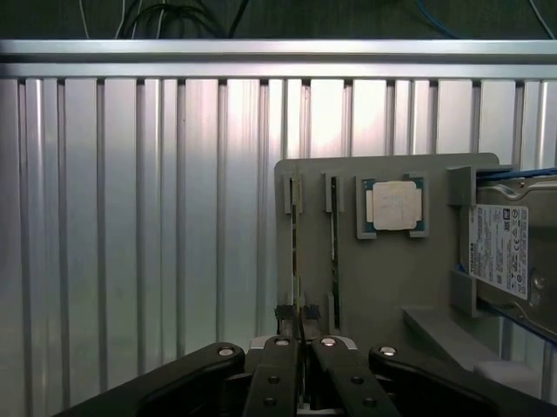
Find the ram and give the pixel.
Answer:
(296,261)

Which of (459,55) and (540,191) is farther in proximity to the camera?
(459,55)

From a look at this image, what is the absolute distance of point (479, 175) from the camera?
27.8 cm

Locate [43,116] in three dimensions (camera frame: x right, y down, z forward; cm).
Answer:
(-23.1, -9.5, 33.5)

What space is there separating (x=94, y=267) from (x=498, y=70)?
43.1 centimetres

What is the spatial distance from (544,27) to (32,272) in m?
1.533

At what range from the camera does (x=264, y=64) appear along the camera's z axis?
1.062ft

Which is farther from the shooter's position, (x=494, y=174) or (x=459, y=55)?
(x=459, y=55)

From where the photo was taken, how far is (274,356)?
0.322 feet

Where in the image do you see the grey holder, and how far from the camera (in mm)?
[384,294], 318 mm

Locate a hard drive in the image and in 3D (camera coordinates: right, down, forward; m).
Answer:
[513,251], at (0.161, 0.026, 0.232)

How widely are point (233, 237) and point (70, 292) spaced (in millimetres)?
175

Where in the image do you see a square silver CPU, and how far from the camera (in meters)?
(391, 205), 0.301 meters

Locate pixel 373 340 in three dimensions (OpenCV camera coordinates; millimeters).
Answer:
(90, 120, 320)

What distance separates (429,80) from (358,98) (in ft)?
0.228

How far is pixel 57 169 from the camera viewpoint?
1.101 feet

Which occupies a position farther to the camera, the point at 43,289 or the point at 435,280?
the point at 43,289

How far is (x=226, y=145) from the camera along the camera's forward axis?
1.079 ft

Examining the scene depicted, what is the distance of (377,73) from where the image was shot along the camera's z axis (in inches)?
12.59

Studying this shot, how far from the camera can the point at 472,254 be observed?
0.285 m

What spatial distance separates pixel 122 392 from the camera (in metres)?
0.078
